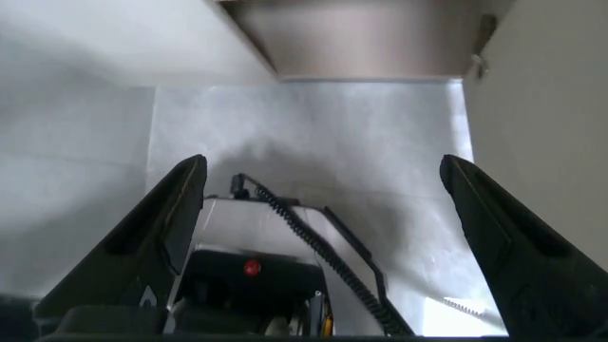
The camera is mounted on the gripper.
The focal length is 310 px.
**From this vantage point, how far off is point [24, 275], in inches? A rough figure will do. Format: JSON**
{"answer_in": 25}

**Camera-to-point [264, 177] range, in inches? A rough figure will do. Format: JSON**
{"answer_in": 32}

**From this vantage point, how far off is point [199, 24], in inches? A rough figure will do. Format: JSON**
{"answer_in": 18}

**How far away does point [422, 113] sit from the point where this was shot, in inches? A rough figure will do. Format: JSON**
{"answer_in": 29}

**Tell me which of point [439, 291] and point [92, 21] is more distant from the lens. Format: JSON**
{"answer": "point [439, 291]"}

